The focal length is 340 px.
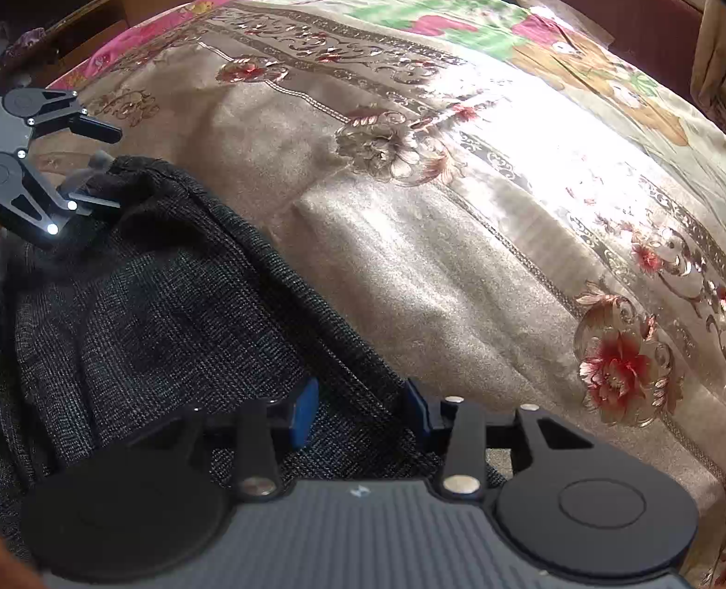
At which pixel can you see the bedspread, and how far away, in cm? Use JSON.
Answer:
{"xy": [433, 268], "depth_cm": 17.4}

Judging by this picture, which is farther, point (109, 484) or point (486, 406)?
point (486, 406)

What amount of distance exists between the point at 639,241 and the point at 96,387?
333mm

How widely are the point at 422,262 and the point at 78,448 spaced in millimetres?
194

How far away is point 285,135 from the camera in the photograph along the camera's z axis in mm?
223

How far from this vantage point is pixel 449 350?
6.19 inches

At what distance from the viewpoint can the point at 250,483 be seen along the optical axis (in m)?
0.055

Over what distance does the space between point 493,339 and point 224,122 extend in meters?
0.252

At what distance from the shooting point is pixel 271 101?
0.830 ft

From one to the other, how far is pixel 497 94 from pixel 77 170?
40.2 centimetres

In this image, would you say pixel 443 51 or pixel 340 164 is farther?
pixel 443 51

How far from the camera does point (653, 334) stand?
153 mm

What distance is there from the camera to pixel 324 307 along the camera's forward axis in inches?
5.60

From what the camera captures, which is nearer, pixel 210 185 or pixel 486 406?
pixel 486 406

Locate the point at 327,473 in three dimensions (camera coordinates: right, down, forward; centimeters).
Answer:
(-1.3, 6.8, 11.8)

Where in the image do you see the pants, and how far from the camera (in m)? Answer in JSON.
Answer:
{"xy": [153, 307], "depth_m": 0.146}

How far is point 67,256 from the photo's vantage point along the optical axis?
0.164 m

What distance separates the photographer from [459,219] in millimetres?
187

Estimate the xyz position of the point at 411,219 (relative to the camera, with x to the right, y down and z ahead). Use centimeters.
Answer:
(2.7, -4.1, 18.5)
